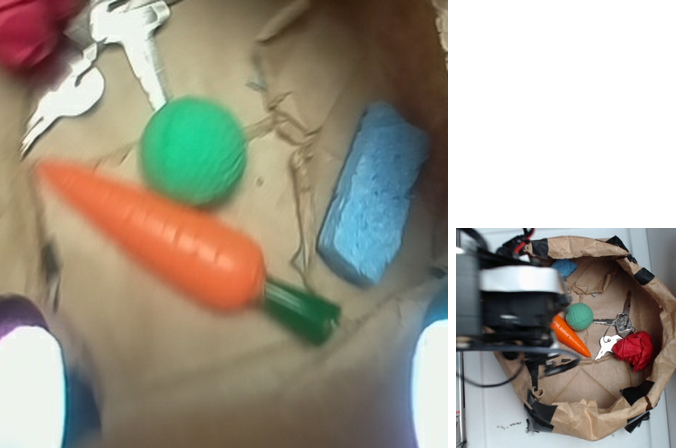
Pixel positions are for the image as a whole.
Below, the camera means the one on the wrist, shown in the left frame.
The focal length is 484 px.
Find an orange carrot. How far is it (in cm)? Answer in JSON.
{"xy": [155, 231], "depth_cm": 18.2}
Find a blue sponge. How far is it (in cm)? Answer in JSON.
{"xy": [377, 193], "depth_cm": 19.3}
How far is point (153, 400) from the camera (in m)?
0.183
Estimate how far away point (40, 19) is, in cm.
17.2
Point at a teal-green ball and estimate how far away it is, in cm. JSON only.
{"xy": [193, 150], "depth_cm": 17.5}
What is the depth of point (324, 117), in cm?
21.6
